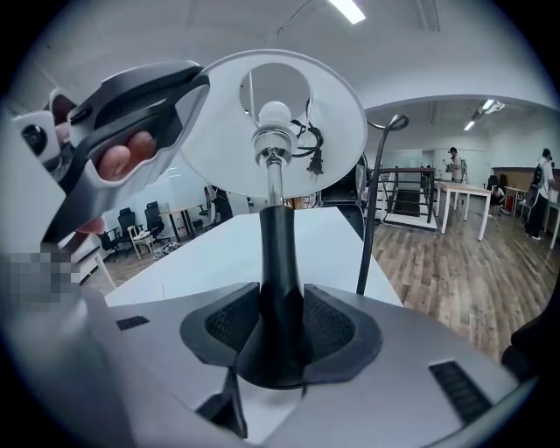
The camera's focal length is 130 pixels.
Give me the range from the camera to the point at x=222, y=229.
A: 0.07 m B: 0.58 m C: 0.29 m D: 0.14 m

B

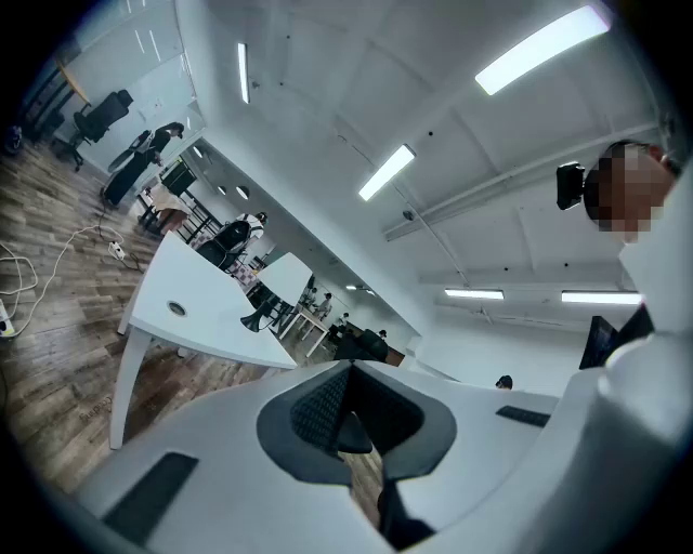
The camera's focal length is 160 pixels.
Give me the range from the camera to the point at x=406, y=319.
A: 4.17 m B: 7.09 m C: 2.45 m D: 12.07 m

A

